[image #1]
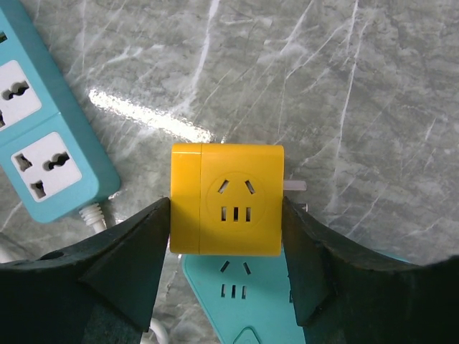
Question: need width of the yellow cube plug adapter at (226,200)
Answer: 57 mm.

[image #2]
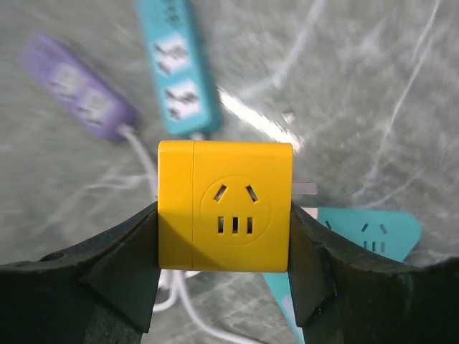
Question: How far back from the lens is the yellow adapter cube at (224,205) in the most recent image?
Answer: 125 mm.

